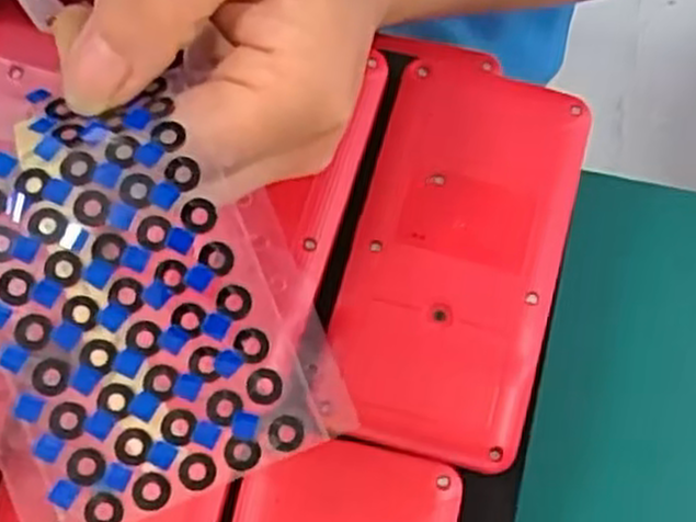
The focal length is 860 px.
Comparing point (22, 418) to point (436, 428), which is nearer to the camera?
point (22, 418)

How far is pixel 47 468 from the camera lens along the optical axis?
0.180 metres

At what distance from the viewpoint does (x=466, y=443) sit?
24.2 centimetres

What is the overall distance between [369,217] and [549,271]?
5.7 cm

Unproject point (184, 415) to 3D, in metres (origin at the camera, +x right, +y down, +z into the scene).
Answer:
(-0.034, 0.032, 0.184)

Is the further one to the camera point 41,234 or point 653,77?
point 653,77

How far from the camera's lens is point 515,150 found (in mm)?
264

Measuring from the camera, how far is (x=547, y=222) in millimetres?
261

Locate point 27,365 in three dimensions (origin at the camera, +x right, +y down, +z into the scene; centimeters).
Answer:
(-6.6, 2.2, 18.3)

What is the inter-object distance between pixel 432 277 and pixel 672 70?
99.0cm

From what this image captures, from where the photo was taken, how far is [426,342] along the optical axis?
250mm

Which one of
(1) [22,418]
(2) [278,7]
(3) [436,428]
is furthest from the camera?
(3) [436,428]

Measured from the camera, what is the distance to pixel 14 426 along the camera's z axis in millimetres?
181

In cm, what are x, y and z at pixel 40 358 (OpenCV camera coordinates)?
(-6.3, 2.0, 18.3)

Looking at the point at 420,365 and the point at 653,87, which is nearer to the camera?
the point at 420,365

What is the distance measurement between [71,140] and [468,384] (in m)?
0.124

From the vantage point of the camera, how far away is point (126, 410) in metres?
0.183

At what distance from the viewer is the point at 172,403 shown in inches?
7.25

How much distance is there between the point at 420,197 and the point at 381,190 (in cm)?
1.2

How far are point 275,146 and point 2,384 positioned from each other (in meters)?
0.079

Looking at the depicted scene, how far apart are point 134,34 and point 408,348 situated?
114 millimetres

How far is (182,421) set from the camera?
184mm

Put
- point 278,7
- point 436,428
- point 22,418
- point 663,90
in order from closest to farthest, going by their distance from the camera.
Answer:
1. point 22,418
2. point 278,7
3. point 436,428
4. point 663,90
